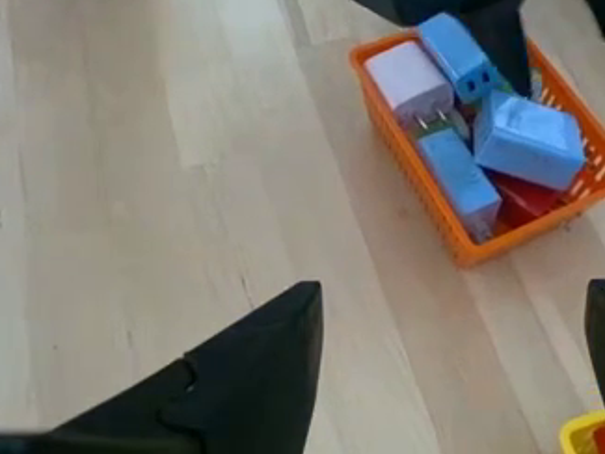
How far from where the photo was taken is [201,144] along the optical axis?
0.408 meters

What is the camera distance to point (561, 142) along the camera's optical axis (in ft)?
1.030

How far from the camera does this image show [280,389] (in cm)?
8.2

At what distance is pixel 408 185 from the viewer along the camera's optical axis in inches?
15.11

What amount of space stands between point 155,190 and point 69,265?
6.4 centimetres

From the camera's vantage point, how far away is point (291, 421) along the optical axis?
8.8 cm

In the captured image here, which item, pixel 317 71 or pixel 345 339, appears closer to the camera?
pixel 345 339

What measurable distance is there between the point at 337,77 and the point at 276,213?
11.7cm

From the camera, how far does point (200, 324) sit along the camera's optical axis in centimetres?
35.0

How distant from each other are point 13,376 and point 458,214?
247 mm

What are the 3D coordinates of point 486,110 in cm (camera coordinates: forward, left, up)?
(32.8, -10.4, 6.6)

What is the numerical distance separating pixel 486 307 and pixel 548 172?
0.282 feet

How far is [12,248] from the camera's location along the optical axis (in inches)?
14.96

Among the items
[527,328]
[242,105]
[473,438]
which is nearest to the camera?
[473,438]

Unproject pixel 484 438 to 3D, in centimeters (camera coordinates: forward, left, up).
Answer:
(30.8, -9.5, -11.0)

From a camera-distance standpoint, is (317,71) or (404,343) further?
(317,71)

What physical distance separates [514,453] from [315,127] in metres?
0.236

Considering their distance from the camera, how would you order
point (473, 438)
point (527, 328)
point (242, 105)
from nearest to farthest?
point (473, 438), point (527, 328), point (242, 105)

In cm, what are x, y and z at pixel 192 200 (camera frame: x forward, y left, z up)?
(38.8, 6.6, 1.7)

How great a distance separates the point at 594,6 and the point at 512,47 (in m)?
0.071

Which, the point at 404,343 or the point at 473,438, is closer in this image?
the point at 473,438

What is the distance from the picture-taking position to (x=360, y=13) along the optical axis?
1.507 ft

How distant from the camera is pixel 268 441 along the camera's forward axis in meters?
0.079
